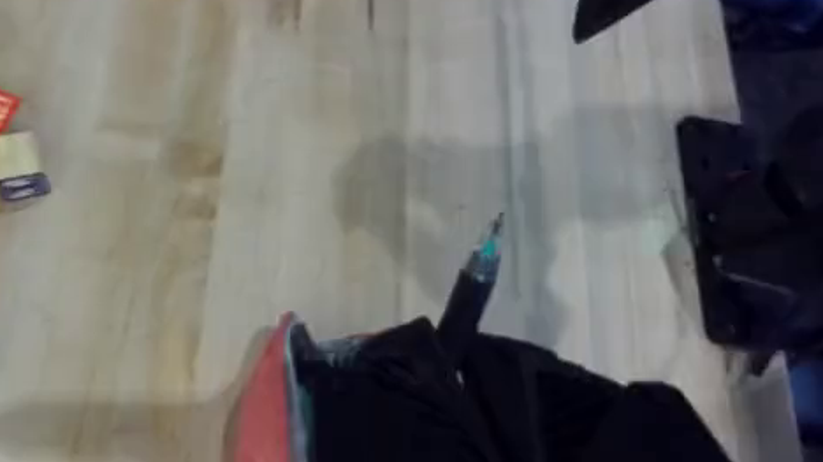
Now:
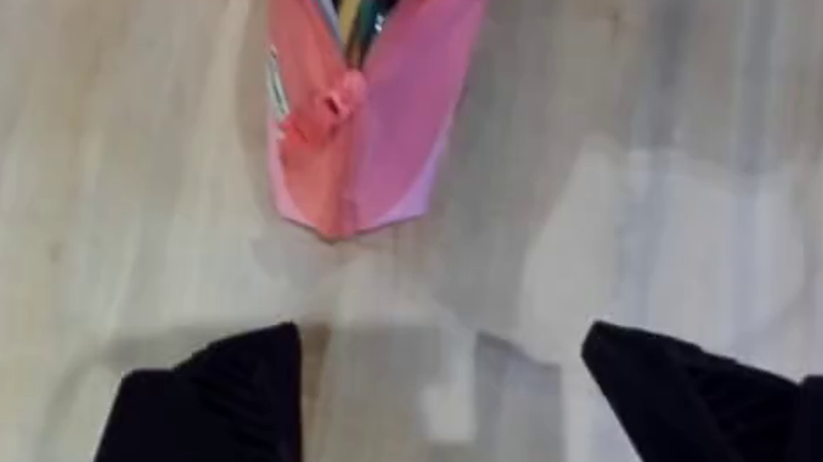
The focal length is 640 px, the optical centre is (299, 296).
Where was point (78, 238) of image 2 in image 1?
out of view
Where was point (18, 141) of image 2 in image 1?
out of view
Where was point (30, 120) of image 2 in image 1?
out of view
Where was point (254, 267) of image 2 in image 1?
out of view
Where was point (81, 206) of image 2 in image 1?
out of view
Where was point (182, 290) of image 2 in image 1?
out of view
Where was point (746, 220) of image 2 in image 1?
out of view
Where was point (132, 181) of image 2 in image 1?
out of view
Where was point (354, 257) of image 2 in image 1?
out of view
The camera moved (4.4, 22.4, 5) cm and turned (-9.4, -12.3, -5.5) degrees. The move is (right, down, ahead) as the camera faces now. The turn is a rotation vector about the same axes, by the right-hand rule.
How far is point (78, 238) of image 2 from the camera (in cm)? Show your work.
In image 1: out of view, so can't triangulate
Depth by eye ~ 33.1 cm
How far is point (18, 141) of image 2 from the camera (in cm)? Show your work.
In image 1: out of view, so can't triangulate
Depth by eye ~ 33.8 cm
